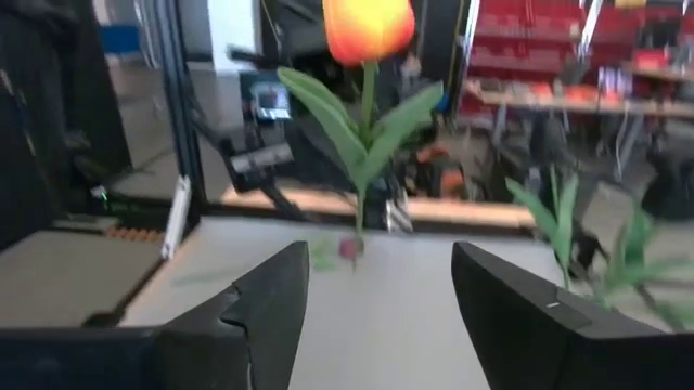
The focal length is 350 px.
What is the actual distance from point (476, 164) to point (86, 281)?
2955 mm

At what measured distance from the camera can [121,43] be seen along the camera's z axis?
10.933 feet

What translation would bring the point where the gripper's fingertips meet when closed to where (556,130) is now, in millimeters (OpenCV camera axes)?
(185, -80, 217)

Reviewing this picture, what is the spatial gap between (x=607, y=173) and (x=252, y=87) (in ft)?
10.614

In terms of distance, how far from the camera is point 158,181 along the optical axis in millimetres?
2703

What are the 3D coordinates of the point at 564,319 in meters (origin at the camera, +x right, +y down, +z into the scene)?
(0.039, 0.022, 0.062)

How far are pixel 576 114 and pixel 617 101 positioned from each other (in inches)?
31.93

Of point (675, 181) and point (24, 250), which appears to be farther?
point (24, 250)

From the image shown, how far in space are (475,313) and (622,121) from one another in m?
4.166

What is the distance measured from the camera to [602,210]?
2.712 meters

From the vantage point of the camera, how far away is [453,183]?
6.161 ft

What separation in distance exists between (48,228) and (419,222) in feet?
7.761

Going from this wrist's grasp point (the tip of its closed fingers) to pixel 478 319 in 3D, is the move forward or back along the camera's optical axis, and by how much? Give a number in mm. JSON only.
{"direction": "back", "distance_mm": 22}

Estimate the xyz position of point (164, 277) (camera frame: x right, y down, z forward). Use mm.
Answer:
(-302, 134, 570)

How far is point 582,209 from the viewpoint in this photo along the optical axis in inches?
85.01

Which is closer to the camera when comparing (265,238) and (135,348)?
(135,348)

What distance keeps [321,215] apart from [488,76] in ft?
12.699

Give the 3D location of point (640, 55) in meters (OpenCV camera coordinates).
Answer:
(2.922, -1.409, 3.469)

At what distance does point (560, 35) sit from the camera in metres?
3.602

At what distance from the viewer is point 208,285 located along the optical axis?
21.99 inches

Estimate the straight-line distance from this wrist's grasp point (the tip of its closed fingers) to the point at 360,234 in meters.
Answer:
0.581

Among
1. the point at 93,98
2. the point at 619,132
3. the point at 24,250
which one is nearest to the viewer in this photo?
the point at 24,250

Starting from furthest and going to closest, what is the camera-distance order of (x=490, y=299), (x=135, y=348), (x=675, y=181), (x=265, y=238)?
(x=265, y=238) → (x=675, y=181) → (x=490, y=299) → (x=135, y=348)

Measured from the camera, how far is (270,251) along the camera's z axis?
0.636m

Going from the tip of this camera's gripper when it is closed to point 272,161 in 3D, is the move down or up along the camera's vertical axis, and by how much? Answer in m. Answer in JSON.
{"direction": "up", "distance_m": 0.046}

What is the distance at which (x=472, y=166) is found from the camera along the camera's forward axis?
315.8cm

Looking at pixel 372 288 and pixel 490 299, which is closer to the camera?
pixel 490 299
